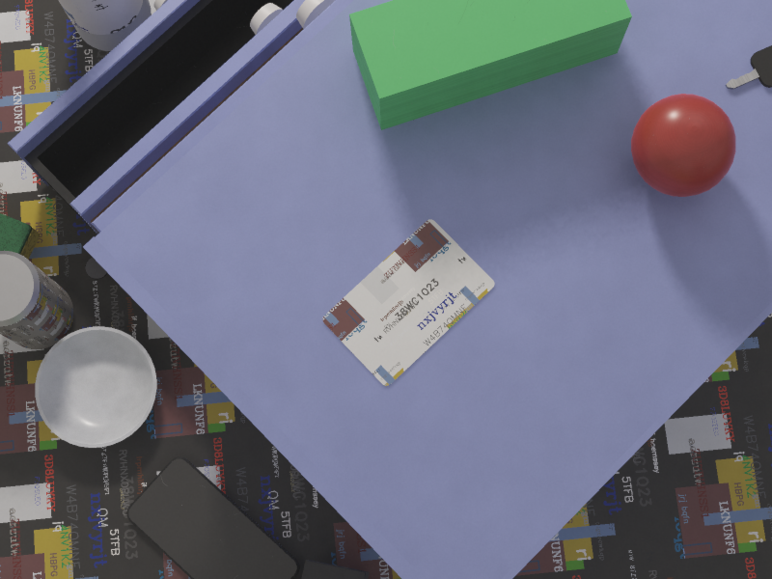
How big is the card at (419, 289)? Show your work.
True size ≈ 8.6 cm
Edge pixels: (353, 353), (462, 250)
Size in pixels = √((462 − 353)² + (353 − 250)²) = 150 px
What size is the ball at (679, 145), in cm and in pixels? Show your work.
True size ≈ 5.5 cm
Edge pixels: (631, 145), (735, 145)
Size in pixels = 735 − 631 = 104 px
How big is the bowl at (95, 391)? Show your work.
True size ≈ 10.9 cm
Edge pixels: (95, 327), (95, 447)
Size in pixels = 447 − 327 = 120 px
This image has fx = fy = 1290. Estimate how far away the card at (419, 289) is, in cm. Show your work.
Distance = focal length × true size ÷ size in pixels = 1290 × 8.6 ÷ 150 = 74.0 cm
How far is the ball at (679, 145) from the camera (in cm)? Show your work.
Distance = focal length × true size ÷ size in pixels = 1290 × 5.5 ÷ 104 = 68.2 cm
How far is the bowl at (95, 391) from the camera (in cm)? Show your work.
Distance = focal length × true size ÷ size in pixels = 1290 × 10.9 ÷ 120 = 117.2 cm
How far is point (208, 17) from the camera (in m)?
1.20
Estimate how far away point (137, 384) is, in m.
1.19
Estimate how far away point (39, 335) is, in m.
1.15
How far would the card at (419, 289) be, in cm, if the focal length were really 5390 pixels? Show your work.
Distance = focal length × true size ÷ size in pixels = 5390 × 8.6 ÷ 150 = 309.0 cm
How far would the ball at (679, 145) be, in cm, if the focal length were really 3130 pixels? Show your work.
Distance = focal length × true size ÷ size in pixels = 3130 × 5.5 ÷ 104 = 165.5 cm
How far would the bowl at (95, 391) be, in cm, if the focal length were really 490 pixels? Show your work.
Distance = focal length × true size ÷ size in pixels = 490 × 10.9 ÷ 120 = 44.5 cm
